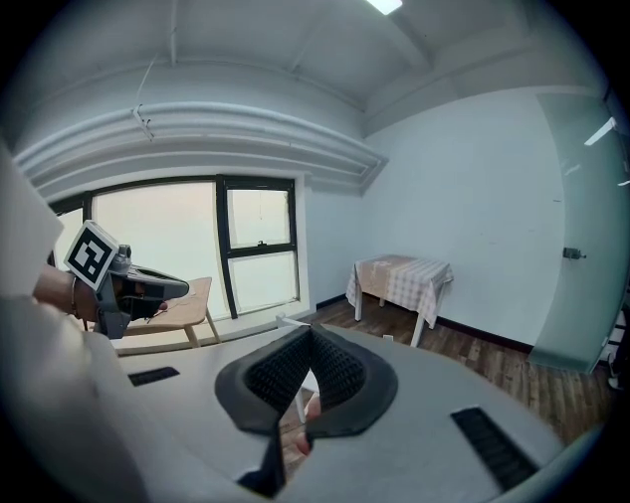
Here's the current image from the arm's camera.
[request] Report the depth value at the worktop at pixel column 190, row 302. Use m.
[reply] 0.7 m
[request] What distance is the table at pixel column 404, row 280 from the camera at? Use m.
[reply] 1.1 m
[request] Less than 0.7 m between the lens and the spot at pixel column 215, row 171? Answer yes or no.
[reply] no
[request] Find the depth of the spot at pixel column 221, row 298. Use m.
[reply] 1.6 m
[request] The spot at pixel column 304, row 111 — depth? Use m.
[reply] 1.4 m
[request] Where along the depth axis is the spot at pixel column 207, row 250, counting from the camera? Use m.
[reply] 1.5 m
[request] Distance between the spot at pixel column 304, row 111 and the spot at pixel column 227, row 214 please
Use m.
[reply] 1.5 m
